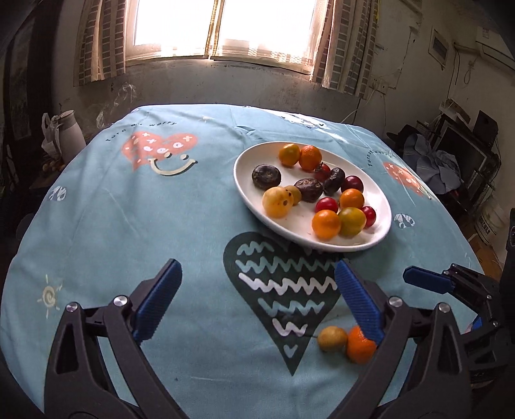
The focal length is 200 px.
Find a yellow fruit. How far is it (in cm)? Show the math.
Location: (277, 201)
Edge pixels: (277, 186), (277, 218)
Size in the image = 218 − 186 = 32 px
Real size ≈ 3.8 cm
Depth = focal length × real size ÷ size in the image = 200 × 3.8 ÷ 32 = 23.8 cm
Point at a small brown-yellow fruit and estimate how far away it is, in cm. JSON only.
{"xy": [331, 339], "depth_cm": 13.5}
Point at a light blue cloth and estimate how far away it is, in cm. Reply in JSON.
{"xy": [111, 220], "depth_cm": 19.6}
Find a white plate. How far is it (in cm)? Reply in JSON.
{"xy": [256, 153], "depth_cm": 33.3}
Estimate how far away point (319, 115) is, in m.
1.077
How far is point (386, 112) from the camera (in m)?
1.047
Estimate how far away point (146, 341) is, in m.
0.122
